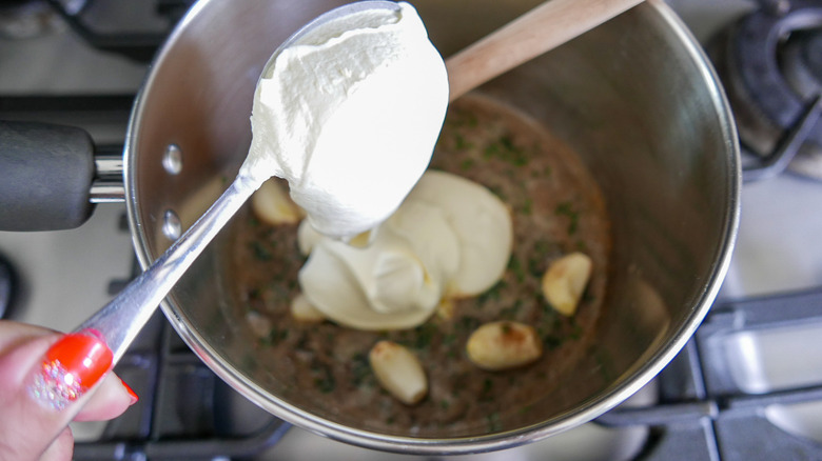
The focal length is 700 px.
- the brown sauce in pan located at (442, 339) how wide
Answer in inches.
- around 6.2 in
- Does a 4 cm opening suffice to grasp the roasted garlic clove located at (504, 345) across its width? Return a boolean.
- true
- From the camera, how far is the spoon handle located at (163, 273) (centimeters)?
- around 18.3 cm
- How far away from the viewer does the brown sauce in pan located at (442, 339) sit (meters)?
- around 0.289 m
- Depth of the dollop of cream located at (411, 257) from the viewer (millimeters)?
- around 282 mm
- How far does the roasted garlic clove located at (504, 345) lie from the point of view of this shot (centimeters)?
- around 27.3 cm
